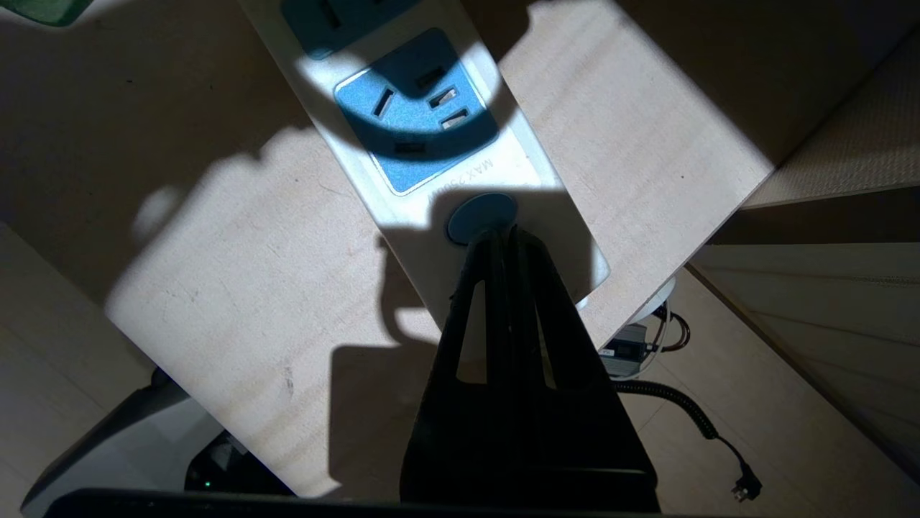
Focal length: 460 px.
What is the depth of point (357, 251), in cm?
18.0
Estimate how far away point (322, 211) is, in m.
0.177
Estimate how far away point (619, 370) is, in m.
0.926
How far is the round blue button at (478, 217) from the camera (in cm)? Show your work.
Real span ≈ 2.1 cm
Endpoints: (446, 232), (515, 201)
Span in the image = √((515 − 446)² + (232 − 201)²) = 76 px
Distance from the camera = focal length × real span / span in the image = 460 × 2.1 / 76 = 12.7 cm
